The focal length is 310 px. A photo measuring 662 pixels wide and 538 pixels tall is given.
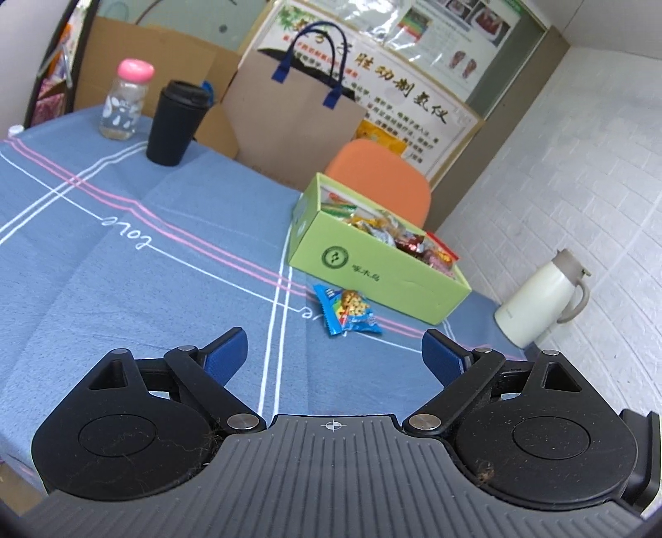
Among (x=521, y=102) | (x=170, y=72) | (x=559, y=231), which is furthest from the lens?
(x=521, y=102)

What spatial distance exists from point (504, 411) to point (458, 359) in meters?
0.043

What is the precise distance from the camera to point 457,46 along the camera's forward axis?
36.70 inches

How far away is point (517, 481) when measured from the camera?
39 millimetres

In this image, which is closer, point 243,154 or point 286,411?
point 286,411

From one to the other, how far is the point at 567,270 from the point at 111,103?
0.981m

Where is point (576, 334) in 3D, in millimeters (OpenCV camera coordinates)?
(609, 186, 594)

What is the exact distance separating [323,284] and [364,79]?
0.948m

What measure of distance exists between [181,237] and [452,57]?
1.181m

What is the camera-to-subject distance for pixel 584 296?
544 mm

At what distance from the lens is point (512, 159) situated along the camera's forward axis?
1.067m

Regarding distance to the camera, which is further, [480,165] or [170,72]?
[480,165]

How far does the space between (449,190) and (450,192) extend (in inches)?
0.48

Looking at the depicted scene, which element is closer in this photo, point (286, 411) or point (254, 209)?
point (286, 411)

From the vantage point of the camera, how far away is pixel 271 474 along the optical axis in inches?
1.81

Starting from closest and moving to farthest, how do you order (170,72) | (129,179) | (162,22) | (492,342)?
(129,179) < (170,72) < (492,342) < (162,22)

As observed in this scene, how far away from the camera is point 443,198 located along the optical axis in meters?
1.310

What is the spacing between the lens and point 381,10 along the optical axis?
0.868 m

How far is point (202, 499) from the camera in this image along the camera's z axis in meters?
0.037

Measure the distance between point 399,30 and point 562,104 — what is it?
0.703 metres

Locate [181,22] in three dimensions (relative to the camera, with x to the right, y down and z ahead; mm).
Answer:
(-631, -969, 854)

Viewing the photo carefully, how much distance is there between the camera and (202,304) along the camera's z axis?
280 millimetres

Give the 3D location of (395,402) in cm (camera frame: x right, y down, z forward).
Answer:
(6.7, 15.9, 32.1)
